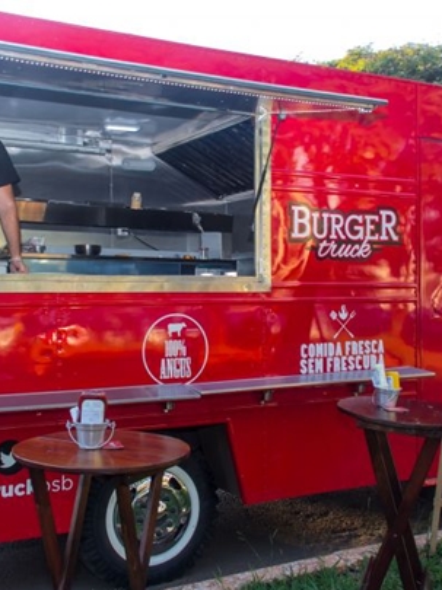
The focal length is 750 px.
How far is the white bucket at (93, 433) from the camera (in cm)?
301.2
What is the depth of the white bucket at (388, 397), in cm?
376.4
